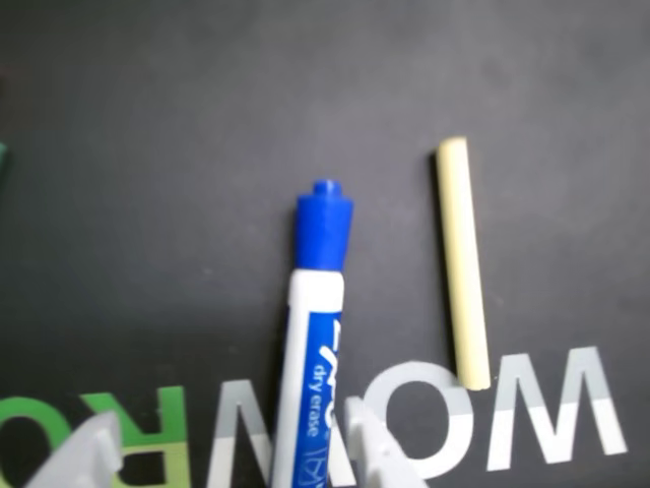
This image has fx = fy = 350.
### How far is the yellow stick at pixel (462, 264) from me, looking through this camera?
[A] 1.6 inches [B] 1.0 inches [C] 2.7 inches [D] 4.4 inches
[D] 4.4 inches

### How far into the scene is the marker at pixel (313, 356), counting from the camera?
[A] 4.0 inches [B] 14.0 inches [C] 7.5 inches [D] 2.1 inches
[A] 4.0 inches

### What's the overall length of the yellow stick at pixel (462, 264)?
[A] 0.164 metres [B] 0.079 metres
[B] 0.079 metres

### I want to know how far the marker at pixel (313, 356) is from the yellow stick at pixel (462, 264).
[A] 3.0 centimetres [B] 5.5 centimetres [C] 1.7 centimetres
[B] 5.5 centimetres

